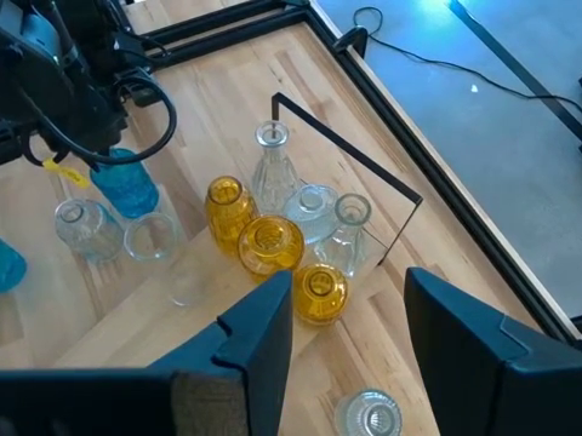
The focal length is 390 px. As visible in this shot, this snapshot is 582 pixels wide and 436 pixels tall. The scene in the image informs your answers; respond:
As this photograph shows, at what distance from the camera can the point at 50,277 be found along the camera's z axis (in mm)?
537

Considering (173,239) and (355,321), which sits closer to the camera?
(355,321)

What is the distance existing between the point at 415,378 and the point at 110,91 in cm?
48.8

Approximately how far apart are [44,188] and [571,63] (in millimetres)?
2331

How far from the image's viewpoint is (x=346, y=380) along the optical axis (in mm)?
481

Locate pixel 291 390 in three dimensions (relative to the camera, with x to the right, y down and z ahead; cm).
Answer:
(0.1, 21.0, 47.7)

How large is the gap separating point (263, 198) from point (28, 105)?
264 millimetres

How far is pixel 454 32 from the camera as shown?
198.7 centimetres

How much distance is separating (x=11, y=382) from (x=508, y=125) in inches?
79.58

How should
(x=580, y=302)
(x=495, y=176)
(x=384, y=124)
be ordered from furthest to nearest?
(x=495, y=176), (x=580, y=302), (x=384, y=124)

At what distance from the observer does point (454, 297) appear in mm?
82

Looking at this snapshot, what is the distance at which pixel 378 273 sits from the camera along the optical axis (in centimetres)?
54.1

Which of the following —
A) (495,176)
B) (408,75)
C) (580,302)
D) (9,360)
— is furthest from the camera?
(408,75)

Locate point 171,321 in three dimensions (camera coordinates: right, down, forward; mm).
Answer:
(-140, 122, 470)

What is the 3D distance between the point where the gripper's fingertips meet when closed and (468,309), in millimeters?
37

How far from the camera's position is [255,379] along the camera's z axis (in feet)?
0.207

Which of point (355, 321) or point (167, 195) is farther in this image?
point (167, 195)

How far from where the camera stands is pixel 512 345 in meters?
0.061

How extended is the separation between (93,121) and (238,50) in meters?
0.409

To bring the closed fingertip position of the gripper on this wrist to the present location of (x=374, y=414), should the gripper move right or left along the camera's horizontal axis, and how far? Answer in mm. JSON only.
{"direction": "right", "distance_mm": 66}

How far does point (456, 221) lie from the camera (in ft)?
1.884

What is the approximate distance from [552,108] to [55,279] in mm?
2068

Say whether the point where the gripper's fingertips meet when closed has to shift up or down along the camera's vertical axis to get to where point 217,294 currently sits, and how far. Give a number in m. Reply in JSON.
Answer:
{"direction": "down", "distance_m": 0.075}

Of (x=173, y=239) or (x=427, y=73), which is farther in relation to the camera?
(x=427, y=73)

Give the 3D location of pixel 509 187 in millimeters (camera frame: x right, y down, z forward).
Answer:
(917, -130, 1589)

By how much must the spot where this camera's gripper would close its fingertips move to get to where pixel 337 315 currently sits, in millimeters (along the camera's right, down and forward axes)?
(33, 83, 301)

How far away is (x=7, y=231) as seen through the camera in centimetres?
56.6
